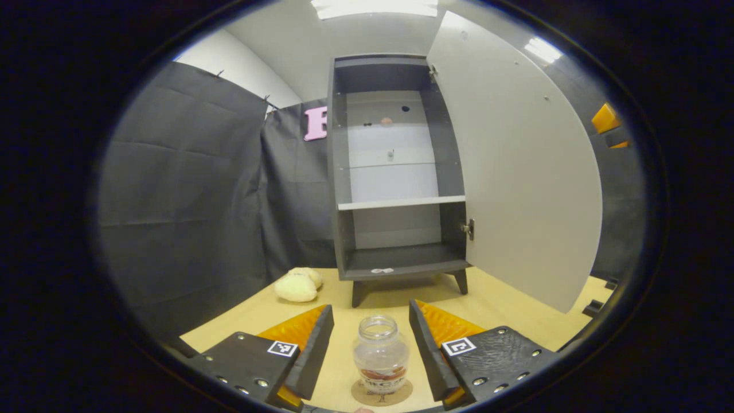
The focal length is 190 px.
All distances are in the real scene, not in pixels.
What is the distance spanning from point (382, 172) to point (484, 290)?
601 mm

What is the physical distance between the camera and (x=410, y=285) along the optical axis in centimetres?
56.6

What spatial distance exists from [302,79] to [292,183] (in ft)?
6.80

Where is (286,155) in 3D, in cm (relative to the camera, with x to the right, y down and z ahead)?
(-51.3, -38.2, 104.6)

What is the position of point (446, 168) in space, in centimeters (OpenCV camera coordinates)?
(27.4, -15.6, 57.2)

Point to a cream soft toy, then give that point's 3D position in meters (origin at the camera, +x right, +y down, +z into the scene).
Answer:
(298, 284), at (-0.207, 0.261, 0.483)

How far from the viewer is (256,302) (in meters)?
0.44

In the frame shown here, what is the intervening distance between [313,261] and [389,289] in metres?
0.58

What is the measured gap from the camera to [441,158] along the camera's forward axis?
0.61m

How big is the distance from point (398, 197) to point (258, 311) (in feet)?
2.20

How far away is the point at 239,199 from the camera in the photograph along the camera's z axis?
0.85 m

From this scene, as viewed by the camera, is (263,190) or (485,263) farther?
(263,190)

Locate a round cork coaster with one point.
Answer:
(382, 399)

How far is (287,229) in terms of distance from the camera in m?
0.99

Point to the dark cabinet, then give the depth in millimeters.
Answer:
(399, 172), 699 millimeters

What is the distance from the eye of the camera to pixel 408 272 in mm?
421

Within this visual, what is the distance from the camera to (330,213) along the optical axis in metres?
1.00

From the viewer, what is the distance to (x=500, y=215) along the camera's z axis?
0.28 meters

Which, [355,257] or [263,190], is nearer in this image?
[355,257]

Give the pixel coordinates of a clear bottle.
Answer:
(381, 354)

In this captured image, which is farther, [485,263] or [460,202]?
[460,202]
